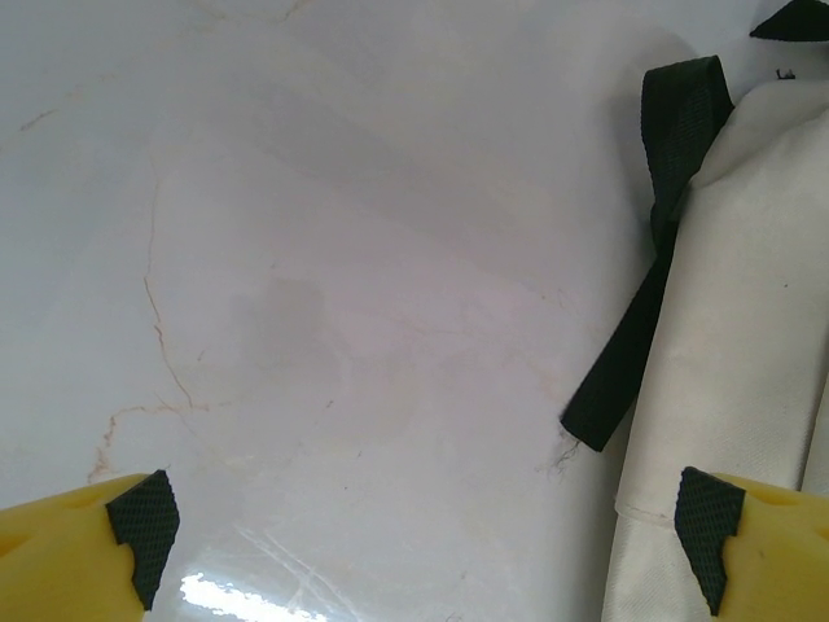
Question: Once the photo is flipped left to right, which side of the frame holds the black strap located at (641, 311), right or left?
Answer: Left.

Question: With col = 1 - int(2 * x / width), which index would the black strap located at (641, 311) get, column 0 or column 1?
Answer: Column 0.

